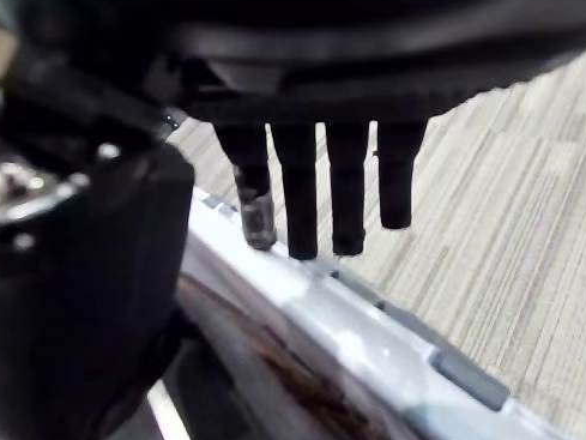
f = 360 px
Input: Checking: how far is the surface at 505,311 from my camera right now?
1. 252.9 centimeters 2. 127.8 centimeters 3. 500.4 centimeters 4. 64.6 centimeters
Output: 4.
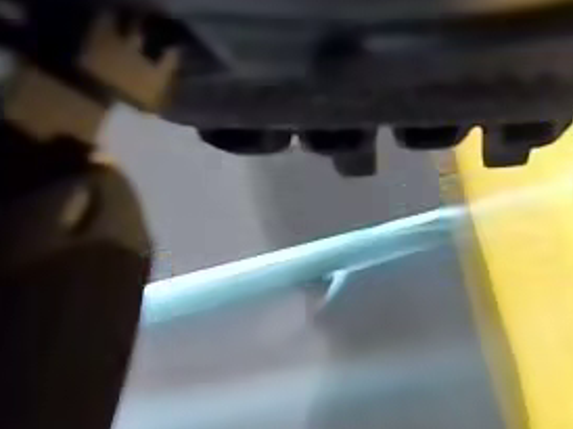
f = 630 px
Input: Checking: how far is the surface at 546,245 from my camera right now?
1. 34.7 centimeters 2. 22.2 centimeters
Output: 2.
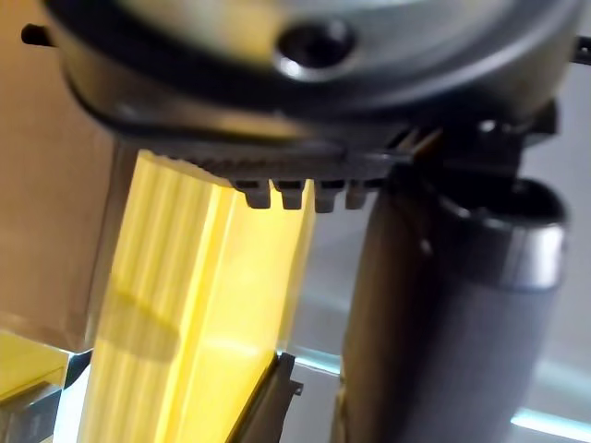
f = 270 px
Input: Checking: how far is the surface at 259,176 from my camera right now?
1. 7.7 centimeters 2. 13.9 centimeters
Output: 1.
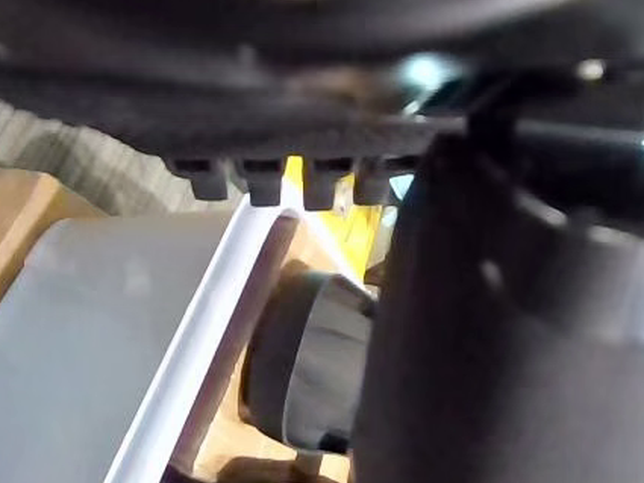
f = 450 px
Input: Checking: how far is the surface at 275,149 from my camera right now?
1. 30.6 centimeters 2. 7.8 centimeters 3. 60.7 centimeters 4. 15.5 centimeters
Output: 2.
